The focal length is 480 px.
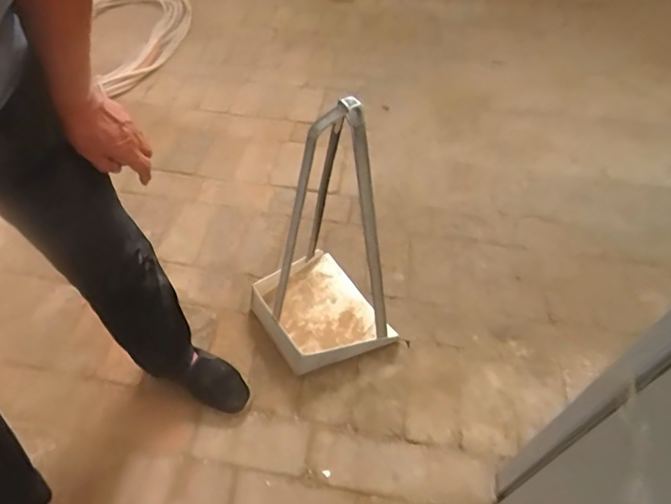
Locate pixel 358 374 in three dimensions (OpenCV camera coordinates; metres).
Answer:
(0.053, 0.285, 1.123)

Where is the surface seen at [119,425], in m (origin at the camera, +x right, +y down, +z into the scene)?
(-0.454, 0.366, 0.976)

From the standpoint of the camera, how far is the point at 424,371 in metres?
1.17

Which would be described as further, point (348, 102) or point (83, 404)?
point (83, 404)

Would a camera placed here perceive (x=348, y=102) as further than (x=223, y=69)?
No

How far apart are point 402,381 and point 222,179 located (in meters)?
0.84

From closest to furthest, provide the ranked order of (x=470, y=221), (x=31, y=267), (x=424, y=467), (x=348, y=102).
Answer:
(x=348, y=102)
(x=424, y=467)
(x=31, y=267)
(x=470, y=221)

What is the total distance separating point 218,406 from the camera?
3.251ft

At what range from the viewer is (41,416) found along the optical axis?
38.70 inches

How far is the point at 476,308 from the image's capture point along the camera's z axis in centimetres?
129.1

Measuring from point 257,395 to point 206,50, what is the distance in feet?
5.01

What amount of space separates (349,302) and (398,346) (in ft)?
0.53

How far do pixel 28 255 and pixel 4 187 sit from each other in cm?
75.4

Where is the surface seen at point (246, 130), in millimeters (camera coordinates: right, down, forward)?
(-323, -440, 1708)

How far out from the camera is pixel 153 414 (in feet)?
3.31

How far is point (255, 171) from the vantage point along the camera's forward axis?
159.8 centimetres

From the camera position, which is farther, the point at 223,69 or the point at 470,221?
the point at 223,69

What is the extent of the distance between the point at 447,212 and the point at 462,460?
808 millimetres

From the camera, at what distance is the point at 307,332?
116.8 cm

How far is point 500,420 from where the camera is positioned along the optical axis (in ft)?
3.54

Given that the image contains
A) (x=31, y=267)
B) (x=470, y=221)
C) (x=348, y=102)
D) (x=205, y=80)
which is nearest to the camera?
(x=348, y=102)

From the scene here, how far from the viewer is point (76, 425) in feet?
3.14

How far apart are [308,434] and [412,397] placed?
0.26m
